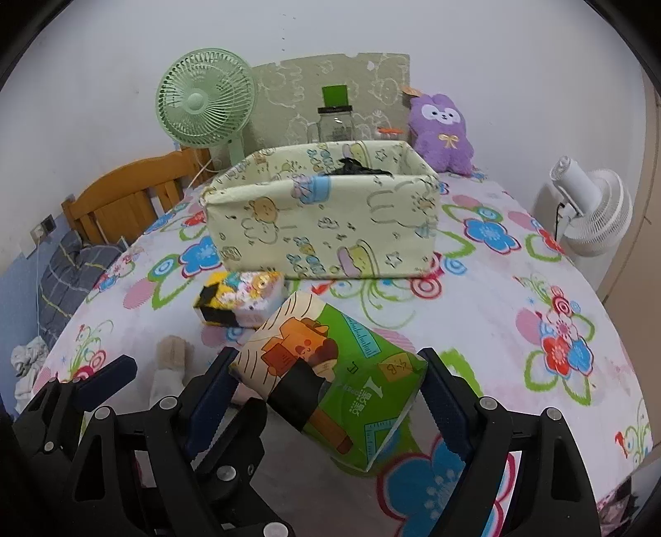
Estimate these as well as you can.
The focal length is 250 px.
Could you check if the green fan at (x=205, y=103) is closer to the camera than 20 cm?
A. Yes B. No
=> B. No
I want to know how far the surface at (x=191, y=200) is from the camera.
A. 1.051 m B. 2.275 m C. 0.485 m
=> C. 0.485 m
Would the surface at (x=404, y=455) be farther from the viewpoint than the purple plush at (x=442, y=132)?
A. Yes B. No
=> B. No
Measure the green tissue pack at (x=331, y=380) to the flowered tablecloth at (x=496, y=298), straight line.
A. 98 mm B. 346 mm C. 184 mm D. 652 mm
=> C. 184 mm
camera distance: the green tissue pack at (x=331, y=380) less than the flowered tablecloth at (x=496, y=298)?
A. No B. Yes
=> B. Yes
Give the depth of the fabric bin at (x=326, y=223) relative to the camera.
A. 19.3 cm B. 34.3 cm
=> A. 19.3 cm
